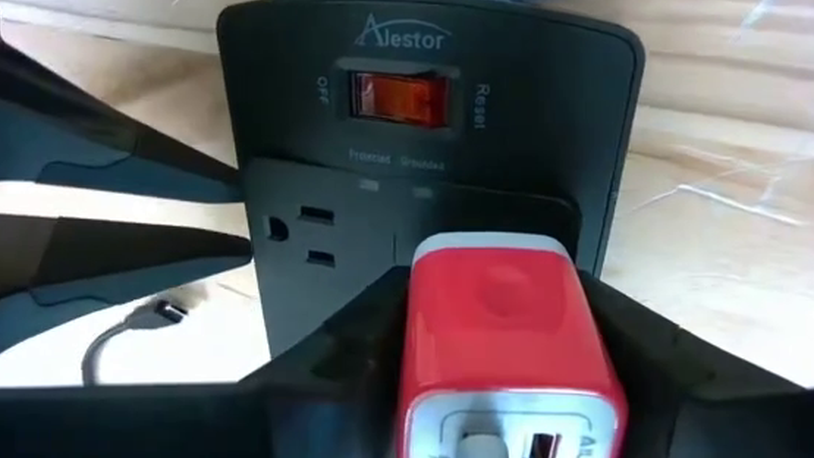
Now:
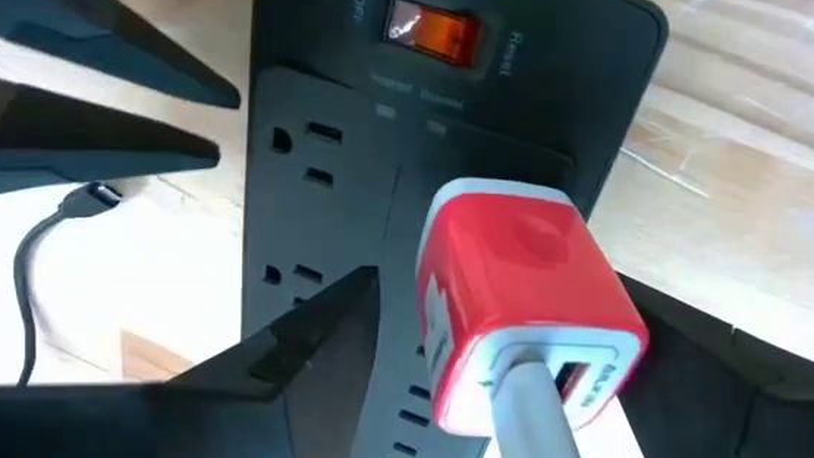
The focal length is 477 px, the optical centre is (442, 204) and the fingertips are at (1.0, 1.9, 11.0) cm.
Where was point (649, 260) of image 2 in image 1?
[744, 303]
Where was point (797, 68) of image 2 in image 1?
out of view
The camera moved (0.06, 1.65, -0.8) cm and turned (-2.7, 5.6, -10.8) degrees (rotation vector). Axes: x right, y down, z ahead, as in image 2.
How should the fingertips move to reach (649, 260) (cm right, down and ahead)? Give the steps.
In image 1: (744, 303)
Lens distortion: small
Without the rotation = (744, 303) rotated by (2.7, -5.6, 10.8) degrees = (660, 322)
Parallax in y = 322 − 260 = 62 px
Pixels from centre = 322 − 204 = 118 px
Depth = (focal length × move down − pixels from centre × move ahead) / parallax = (477 × 1.65 − 118 × (-0.8)) / 62 = (787.05 − (-94.4)) / 62 = 881.45 / 62 = 14.2 cm
Right of the camera = (x − centre x) × depth / focal length = (649 − 442) × 14.2 / 477 = 6.2 cm
Down from the camera = (y − centre y) × depth / focal length = (260 − 204) × 14.2 / 477 = 1.7 cm
Offset = (right, down, depth) − fingertips = (6.2, 1.7, 14.2) − (1.0, 1.9, 11.0) = (5.2, -0.2, 3.2) cm
Between the fingers? no
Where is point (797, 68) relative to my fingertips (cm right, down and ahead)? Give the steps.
In image 1: out of view, so can't triangulate
Estimated depth ≈ 11.2 cm
Right of the camera ≈ 8.5 cm
Down from the camera ≈ -3.2 cm
Offset = (right, down, depth) − fingertips = (8.5, -3.2, 11.2) − (1.0, 1.9, 11.0) = (7.5, -5.1, 0.2) cm
Between the fingers? no
